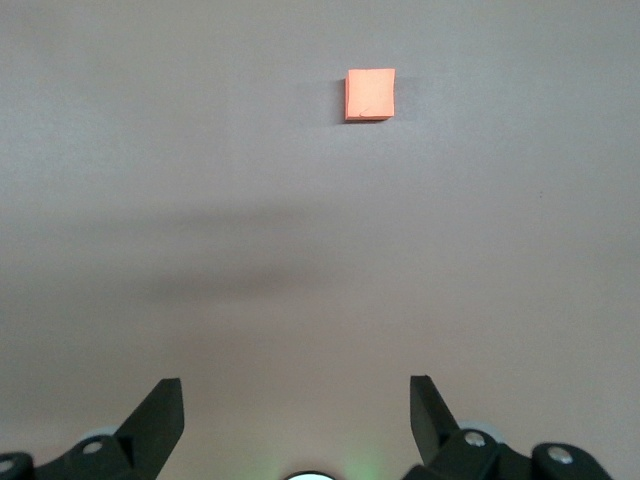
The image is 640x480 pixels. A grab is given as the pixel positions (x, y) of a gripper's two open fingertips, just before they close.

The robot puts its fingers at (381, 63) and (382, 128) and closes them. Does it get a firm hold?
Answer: Yes

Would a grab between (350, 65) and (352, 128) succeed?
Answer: Yes

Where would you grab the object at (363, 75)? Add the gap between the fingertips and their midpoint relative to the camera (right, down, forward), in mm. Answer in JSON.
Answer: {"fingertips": [[338, 98], [398, 96]], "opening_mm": 85, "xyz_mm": [65, -205, 549]}

